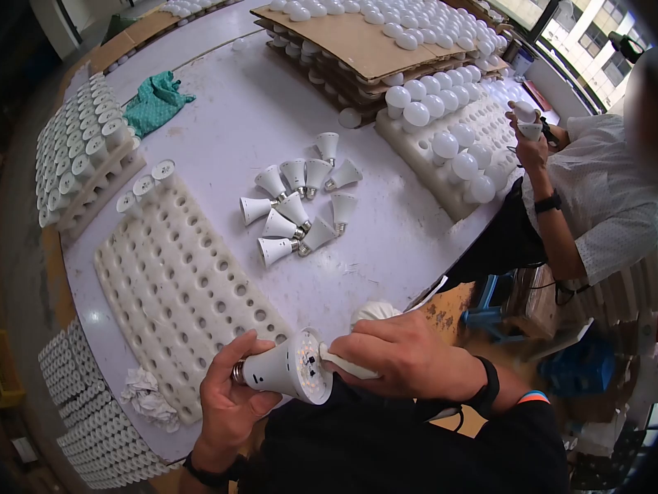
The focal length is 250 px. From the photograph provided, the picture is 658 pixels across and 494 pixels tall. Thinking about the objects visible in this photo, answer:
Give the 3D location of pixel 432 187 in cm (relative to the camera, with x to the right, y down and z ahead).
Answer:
(27.5, -15.5, 61.8)

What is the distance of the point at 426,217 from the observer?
63.1 centimetres

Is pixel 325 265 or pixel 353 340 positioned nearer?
pixel 353 340

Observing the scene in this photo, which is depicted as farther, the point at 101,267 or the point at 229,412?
the point at 101,267

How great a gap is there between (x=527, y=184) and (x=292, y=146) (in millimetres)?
669

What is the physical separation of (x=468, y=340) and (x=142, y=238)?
1666 millimetres

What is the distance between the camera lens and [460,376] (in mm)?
183

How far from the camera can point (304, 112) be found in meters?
0.683

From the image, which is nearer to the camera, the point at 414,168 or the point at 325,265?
the point at 325,265

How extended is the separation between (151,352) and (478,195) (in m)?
0.856

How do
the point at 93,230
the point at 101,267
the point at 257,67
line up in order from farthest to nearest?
1. the point at 257,67
2. the point at 93,230
3. the point at 101,267

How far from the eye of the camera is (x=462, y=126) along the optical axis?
20.98 inches

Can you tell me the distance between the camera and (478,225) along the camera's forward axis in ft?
2.131

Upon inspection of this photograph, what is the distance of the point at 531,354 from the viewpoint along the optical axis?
1.192 metres

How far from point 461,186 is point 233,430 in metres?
0.684

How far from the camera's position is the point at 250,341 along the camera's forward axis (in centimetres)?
19.1

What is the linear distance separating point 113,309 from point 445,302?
1546 mm

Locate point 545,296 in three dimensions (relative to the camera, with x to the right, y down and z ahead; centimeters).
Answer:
(101.6, 23.2, 84.2)

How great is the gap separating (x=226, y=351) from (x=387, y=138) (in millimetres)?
666

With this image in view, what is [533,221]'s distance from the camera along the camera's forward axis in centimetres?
50.2

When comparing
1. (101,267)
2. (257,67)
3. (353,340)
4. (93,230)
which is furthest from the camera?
(257,67)

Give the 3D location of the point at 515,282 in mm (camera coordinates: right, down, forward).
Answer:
(978, 182, 1052)

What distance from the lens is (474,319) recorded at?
117.9cm
